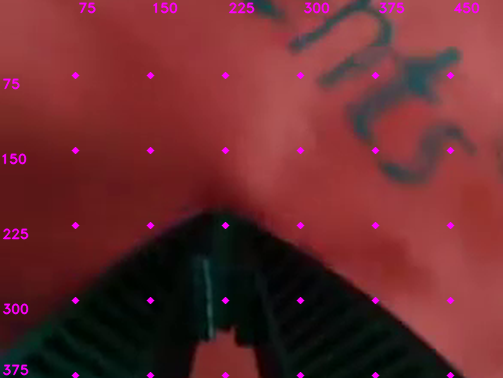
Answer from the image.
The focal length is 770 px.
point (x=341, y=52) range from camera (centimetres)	11
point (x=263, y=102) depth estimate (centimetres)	12
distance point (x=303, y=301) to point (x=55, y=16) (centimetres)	5
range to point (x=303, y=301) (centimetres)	11
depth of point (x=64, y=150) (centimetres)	12
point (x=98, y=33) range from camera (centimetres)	11
